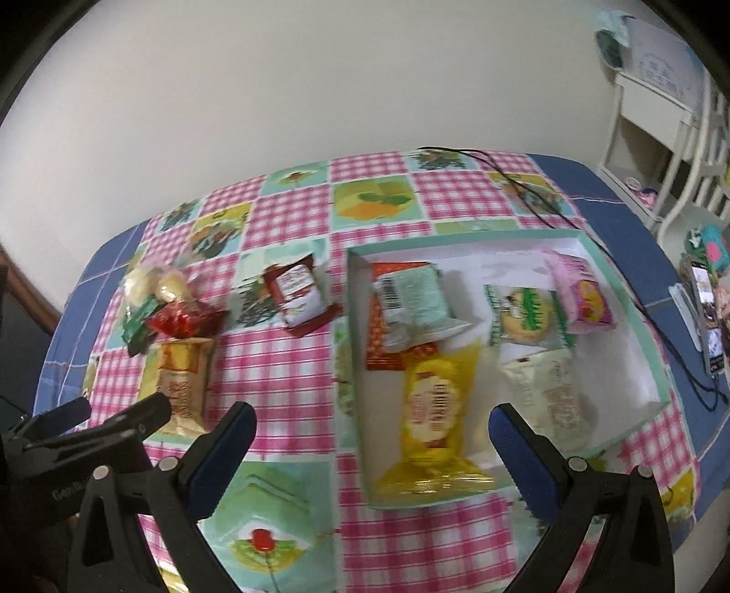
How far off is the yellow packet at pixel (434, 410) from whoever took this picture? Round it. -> About 6 inches
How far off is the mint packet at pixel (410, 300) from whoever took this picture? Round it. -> About 9 inches
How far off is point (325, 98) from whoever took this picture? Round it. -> About 14 inches
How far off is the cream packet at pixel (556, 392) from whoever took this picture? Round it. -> About 7 inches
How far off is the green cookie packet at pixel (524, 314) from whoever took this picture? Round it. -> About 9 inches
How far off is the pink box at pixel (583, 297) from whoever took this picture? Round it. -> About 8 inches
